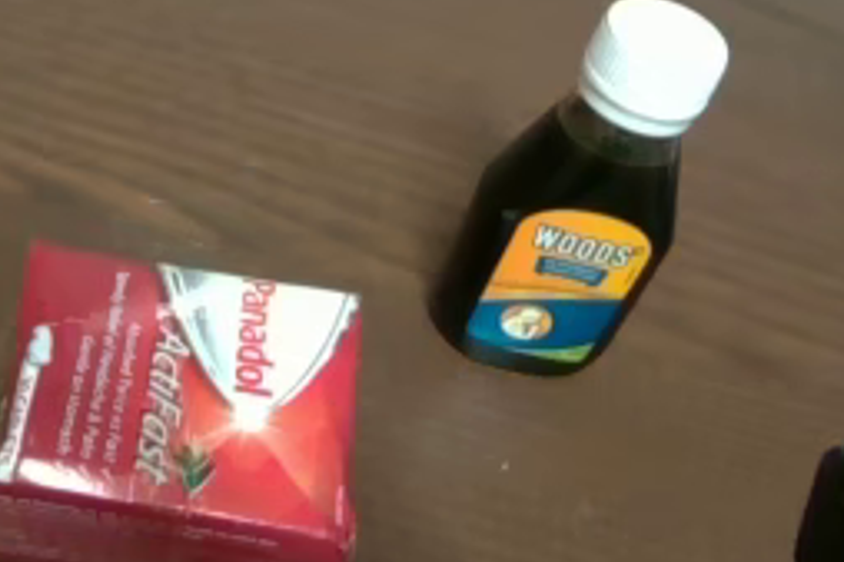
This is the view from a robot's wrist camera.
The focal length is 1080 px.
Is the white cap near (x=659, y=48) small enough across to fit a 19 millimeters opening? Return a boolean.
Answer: False
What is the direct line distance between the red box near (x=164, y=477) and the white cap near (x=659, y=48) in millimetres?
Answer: Roughly 148 millimeters.
